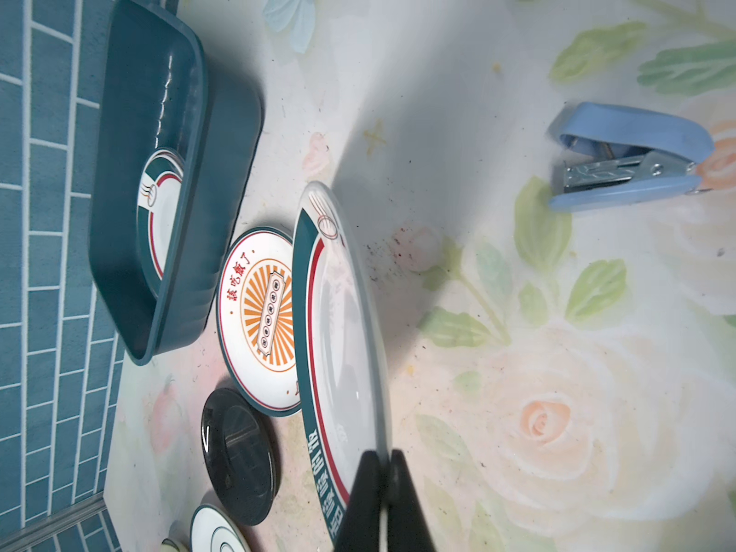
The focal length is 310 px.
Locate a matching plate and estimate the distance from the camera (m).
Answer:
(159, 210), 0.451 m

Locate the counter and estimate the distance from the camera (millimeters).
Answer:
(551, 335), 183 millimeters

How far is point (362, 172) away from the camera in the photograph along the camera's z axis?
26.4 cm

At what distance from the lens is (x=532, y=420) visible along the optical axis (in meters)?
0.190

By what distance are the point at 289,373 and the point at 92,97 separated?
45.5 cm

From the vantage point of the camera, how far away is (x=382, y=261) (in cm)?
25.4

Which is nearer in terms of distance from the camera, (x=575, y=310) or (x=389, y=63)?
(x=575, y=310)

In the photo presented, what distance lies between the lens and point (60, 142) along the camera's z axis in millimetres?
450

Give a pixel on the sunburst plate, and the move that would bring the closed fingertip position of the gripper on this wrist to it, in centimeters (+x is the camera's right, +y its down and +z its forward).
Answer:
[259,315], offset (-12.4, -1.1, 26.4)

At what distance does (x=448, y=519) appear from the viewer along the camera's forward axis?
22.6 cm

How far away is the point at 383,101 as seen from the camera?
0.250 metres

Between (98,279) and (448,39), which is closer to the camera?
(448,39)

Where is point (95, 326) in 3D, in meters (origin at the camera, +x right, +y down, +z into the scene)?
(-0.514, 0.091, 0.603)

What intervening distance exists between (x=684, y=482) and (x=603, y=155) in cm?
16.1

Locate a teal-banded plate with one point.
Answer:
[345, 344]

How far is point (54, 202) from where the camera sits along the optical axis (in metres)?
0.476

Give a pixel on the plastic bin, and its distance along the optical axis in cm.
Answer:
[226, 167], 32.3 cm

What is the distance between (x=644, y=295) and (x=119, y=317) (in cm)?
56.1

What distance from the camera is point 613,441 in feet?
0.542

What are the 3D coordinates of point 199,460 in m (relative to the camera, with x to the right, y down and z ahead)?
(-0.253, 0.261, 0.467)

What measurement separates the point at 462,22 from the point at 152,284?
495mm

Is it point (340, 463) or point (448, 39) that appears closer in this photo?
point (340, 463)
